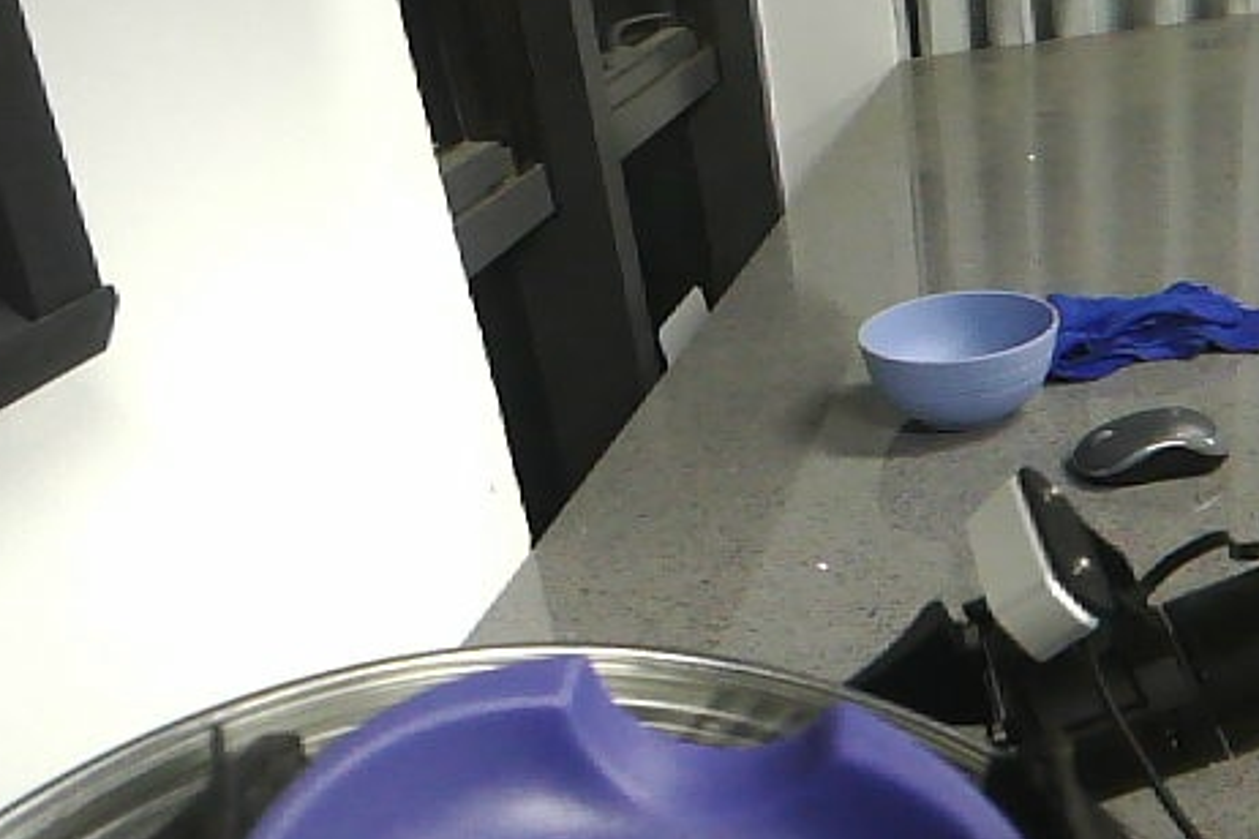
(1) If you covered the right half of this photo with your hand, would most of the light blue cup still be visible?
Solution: no
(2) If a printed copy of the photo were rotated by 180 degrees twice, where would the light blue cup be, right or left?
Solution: right
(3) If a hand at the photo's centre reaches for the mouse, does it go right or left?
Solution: right
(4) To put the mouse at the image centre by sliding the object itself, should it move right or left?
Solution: left
